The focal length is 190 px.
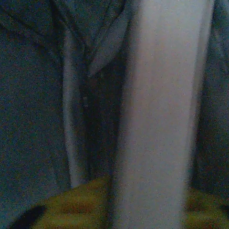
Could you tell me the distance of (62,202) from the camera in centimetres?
6.8

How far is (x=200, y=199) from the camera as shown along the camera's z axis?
0.213ft

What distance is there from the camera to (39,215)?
6.0 centimetres

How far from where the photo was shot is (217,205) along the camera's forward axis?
6.0cm

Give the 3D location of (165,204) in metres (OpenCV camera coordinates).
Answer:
(0.015, 0.026, 0.053)

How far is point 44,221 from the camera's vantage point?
2.26 inches

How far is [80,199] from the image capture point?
0.072 meters

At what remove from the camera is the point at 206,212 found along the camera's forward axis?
57 mm

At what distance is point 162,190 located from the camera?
2.10 inches

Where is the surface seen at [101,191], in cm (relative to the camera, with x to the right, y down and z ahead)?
(-0.5, 3.0, 7.4)

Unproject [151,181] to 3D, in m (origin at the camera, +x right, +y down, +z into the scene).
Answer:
(0.011, 0.019, 0.053)

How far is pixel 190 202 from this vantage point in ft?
0.222
